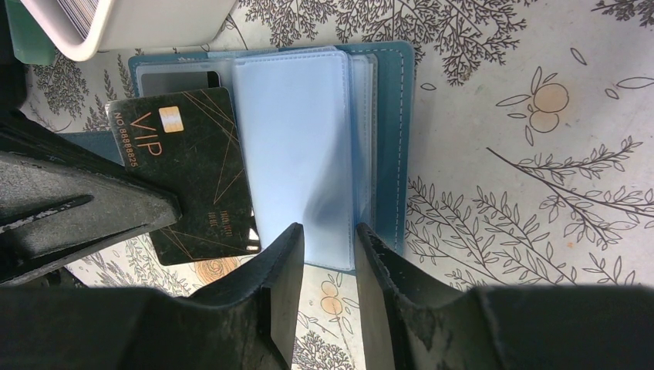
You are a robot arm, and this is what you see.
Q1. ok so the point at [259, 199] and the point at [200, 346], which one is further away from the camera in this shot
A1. the point at [259, 199]

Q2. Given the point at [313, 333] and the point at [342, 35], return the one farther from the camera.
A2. the point at [313, 333]

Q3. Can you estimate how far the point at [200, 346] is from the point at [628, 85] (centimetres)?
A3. 13.5 centimetres

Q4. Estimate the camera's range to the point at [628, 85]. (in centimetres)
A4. 10.2 centimetres

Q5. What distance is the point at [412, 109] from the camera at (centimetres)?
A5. 13.2 centimetres

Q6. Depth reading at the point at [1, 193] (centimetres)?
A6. 13.6 centimetres

